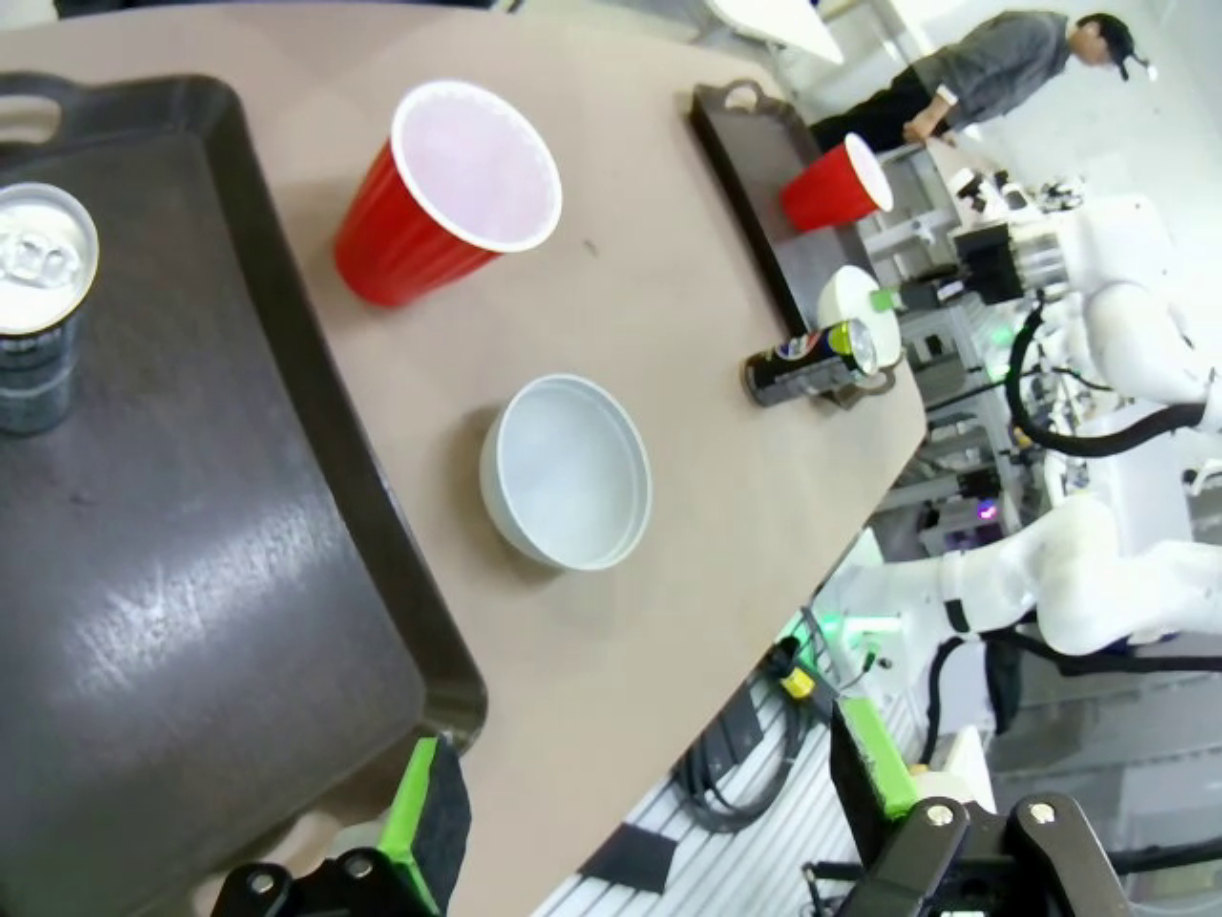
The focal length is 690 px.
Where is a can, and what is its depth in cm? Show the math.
Location: (825, 362)
Edges: (799, 336), (819, 394)
Size in pixels = √((819 - 799)² + (394 - 336)²) = 61 px
Real size ≈ 5.3 cm
Depth = focal length · real size / size in pixels = 690 · 5.3 / 61 = 60.0 cm
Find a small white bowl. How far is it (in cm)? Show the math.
Location: (566, 486)
Edges: (567, 375), (567, 568)
Size in pixels = 568 - 375 = 193 px
Real size ≈ 11.7 cm
Depth = focal length · real size / size in pixels = 690 · 11.7 / 193 = 41.8 cm
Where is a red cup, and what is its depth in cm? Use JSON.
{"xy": [461, 191], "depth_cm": 34.8}
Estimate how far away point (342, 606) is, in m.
0.34
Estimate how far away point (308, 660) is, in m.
0.32
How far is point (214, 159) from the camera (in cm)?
31.0
